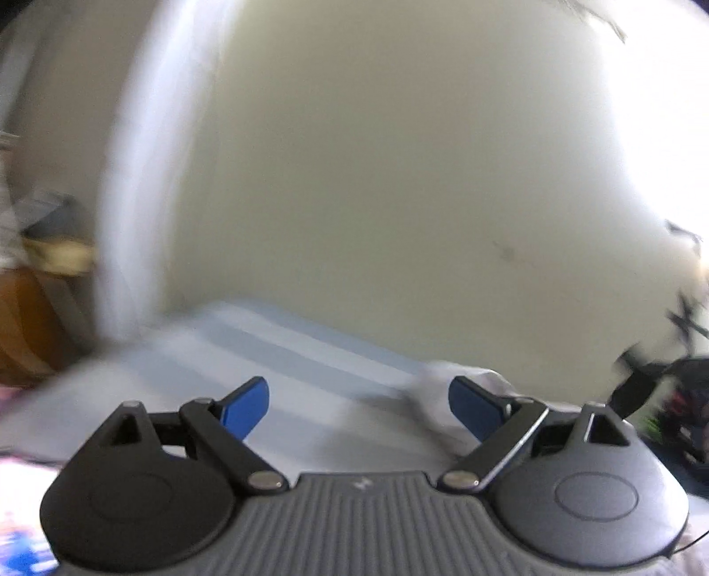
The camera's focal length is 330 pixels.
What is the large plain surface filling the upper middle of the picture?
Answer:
It is a pale wall.
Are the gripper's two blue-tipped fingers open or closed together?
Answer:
The two fingers are open, with a wide gap between them.
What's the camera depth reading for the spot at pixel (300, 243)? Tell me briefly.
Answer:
50.3 cm.
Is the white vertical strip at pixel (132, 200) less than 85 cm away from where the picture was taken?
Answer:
Yes
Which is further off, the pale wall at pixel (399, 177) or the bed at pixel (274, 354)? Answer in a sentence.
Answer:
I'd go with the pale wall.
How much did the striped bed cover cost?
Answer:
Can't tell from the photo.
